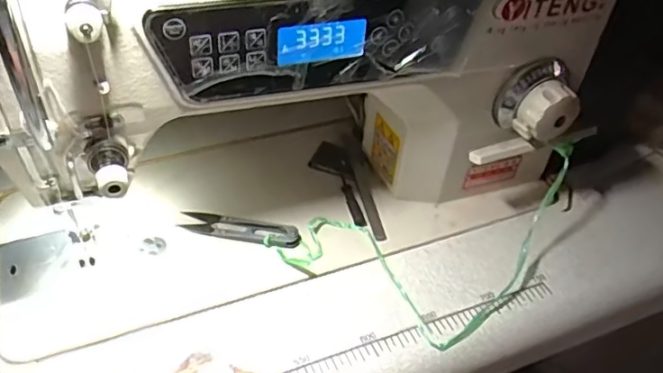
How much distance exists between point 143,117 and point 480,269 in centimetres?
27.2

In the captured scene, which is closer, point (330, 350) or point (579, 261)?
point (330, 350)

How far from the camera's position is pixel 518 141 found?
0.444 metres

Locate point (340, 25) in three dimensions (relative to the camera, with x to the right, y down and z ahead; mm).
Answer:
(5, -98, 348)

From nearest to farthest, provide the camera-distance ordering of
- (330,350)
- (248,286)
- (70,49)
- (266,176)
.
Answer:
(70,49)
(330,350)
(248,286)
(266,176)

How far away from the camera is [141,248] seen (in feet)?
1.450

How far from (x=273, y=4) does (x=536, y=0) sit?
0.186 meters

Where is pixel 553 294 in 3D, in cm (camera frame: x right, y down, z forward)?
(16.7, 8.1, 42.9)

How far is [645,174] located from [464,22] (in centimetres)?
27.4

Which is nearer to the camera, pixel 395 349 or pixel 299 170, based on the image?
pixel 395 349

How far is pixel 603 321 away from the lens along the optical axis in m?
0.441

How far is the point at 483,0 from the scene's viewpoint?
0.367 meters

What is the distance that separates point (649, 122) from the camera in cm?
54.2

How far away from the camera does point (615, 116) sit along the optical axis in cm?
54.6

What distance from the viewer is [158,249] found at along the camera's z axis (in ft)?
1.455

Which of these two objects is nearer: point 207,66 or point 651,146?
point 207,66

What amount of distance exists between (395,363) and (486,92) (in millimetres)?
217

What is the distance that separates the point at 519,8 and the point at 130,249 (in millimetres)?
335

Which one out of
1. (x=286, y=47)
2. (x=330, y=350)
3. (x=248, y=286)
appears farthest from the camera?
(x=248, y=286)

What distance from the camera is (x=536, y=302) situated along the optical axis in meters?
0.426

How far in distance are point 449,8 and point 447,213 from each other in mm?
189

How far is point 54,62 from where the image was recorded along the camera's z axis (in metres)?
0.298

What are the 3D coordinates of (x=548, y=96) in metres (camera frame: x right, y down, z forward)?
(0.157, -0.065, 0.414)
